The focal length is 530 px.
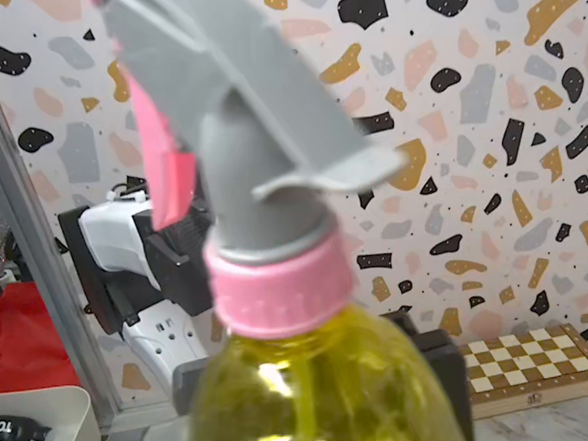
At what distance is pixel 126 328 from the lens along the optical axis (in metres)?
0.504

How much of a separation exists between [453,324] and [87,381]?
55.2 cm

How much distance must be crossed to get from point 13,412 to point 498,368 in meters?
0.692

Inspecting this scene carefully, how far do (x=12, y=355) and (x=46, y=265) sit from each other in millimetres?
200

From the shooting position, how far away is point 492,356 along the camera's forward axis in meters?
0.756

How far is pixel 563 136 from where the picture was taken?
715 millimetres

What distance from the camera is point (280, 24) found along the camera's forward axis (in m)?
0.653

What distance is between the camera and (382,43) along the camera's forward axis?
0.666 metres

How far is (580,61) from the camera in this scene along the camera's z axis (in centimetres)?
68.0

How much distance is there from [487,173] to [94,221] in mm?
510

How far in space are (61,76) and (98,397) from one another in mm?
402

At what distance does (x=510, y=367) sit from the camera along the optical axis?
732mm

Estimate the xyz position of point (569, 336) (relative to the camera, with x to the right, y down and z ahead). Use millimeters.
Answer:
(427, 167, 767)

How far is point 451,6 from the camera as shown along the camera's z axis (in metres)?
0.655

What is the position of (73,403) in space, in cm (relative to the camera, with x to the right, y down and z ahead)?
(-30.3, 24.1, 74.5)

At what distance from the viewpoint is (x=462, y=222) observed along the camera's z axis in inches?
29.77

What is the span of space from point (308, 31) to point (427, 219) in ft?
0.919

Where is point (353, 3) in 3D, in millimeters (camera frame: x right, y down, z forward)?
(72, -227, 649)
